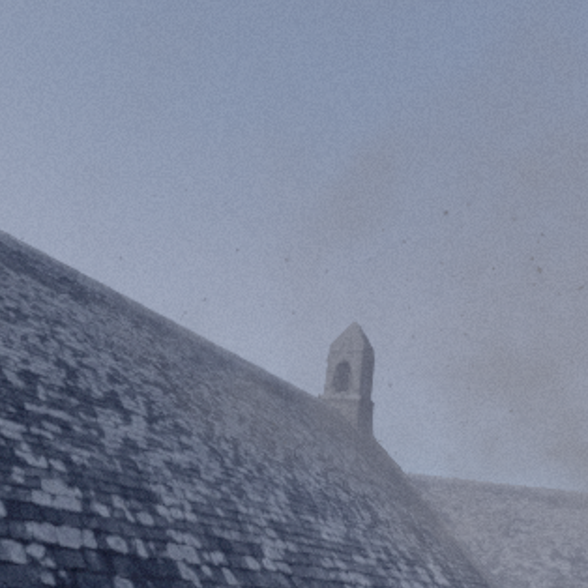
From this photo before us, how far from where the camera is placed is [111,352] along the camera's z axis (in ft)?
42.5

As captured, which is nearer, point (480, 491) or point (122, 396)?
point (122, 396)

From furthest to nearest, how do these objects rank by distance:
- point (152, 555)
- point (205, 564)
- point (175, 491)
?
point (175, 491) > point (205, 564) > point (152, 555)

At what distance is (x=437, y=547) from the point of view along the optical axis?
2038 cm

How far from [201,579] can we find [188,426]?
165 inches

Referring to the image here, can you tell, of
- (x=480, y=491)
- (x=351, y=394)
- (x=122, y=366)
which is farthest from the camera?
(x=480, y=491)

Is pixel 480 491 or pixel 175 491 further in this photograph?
pixel 480 491

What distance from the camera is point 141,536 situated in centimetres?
861

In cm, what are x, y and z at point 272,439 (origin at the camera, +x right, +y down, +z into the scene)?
(-66, 384, 1625)

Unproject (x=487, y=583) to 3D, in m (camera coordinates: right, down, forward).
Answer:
(6.37, 9.68, 21.61)

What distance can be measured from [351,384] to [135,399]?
15.2 metres

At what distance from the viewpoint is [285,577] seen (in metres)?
11.0

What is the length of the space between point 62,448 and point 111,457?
1.00m

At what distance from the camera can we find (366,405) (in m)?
25.9

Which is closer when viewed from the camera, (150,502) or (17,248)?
(150,502)

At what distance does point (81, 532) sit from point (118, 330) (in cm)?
725

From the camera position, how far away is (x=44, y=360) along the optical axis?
10437 millimetres

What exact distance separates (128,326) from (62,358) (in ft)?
13.5

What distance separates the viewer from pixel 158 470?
10353 millimetres

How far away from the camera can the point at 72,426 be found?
370 inches

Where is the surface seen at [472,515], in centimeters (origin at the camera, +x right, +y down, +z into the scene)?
(972, 1227, 3542)

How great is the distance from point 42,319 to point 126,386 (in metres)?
2.19

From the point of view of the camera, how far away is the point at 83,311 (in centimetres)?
1369
